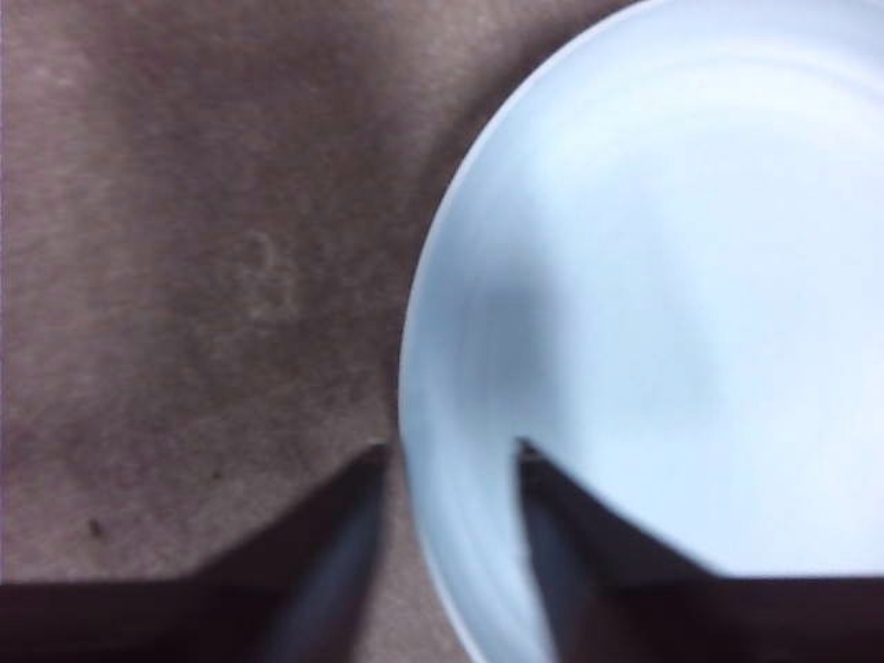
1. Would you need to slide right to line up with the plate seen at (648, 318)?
yes
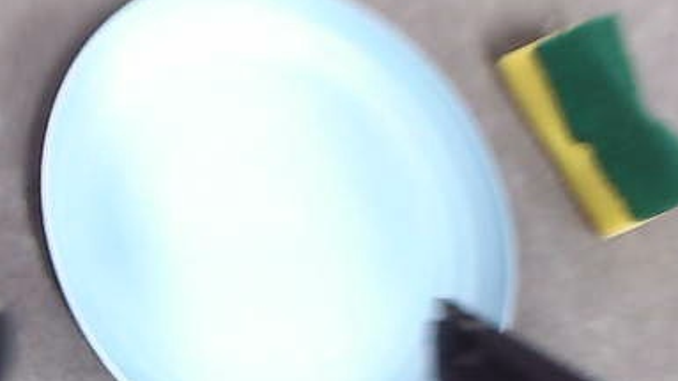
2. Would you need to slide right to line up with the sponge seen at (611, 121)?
yes
